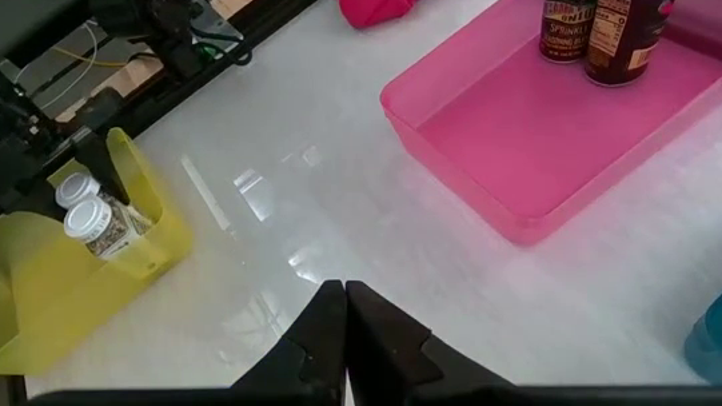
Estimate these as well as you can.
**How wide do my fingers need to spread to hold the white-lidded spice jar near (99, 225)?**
about 47 millimeters

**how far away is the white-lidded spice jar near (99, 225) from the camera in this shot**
about 395 millimeters

